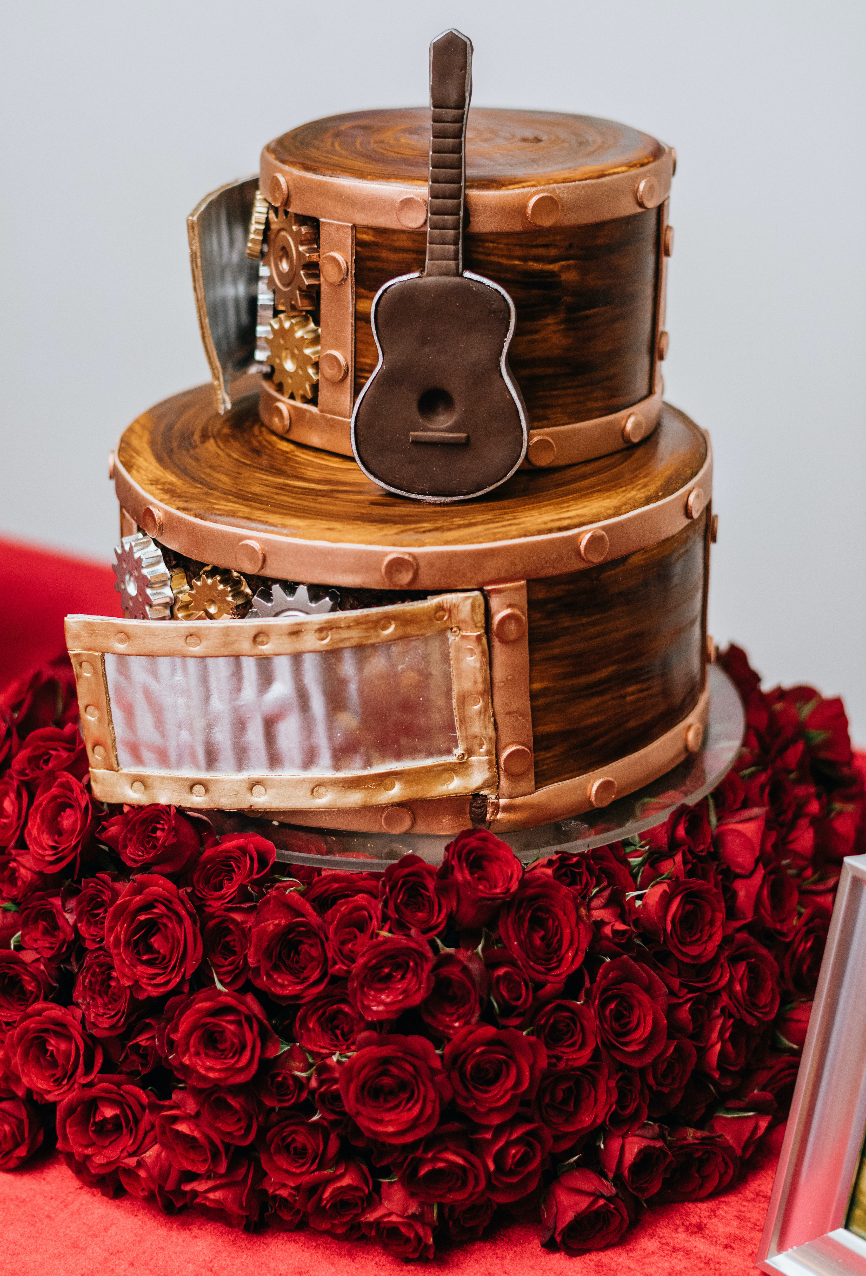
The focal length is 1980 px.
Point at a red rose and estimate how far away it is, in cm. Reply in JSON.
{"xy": [153, 937], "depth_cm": 80.5}
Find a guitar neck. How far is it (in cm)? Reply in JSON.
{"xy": [448, 151], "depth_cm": 78.0}
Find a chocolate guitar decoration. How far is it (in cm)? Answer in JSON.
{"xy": [440, 337], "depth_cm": 80.0}
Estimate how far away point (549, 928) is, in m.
0.80
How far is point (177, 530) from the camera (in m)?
0.82
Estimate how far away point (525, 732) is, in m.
0.82
